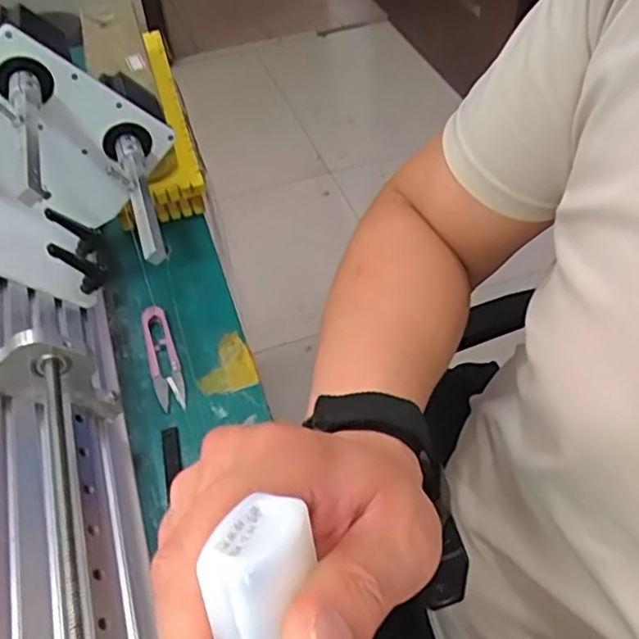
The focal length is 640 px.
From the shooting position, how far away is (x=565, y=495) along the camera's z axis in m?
0.30

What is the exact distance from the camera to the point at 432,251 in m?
0.37

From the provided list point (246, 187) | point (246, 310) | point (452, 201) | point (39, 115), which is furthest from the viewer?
point (246, 187)

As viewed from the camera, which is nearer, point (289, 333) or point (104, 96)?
point (104, 96)

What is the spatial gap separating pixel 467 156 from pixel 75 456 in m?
0.27

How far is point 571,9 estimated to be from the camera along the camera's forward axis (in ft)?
0.92

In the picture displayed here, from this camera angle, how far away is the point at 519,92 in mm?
314

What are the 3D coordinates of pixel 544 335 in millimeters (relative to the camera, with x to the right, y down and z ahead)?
(106, 8, 302)

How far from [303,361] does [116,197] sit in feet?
2.66

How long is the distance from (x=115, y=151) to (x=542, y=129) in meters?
0.32

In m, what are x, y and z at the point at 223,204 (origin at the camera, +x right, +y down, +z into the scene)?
(-0.213, -0.254, 1.420)

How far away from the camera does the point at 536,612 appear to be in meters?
0.37

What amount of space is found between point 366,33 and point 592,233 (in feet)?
6.77

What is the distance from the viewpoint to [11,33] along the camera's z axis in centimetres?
42.8

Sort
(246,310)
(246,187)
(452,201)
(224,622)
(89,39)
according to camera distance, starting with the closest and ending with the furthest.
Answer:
(224,622)
(452,201)
(89,39)
(246,310)
(246,187)

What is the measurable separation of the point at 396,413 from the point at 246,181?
51.77 inches

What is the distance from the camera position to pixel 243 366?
1.606 feet

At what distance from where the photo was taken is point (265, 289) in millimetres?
1334

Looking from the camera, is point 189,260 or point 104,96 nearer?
point 104,96

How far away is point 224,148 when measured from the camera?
1504 mm

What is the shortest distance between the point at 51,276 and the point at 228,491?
1.123 feet

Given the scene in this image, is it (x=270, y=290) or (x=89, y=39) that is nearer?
(x=89, y=39)

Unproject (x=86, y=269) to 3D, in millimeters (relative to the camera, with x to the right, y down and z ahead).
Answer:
(-170, -37, 469)
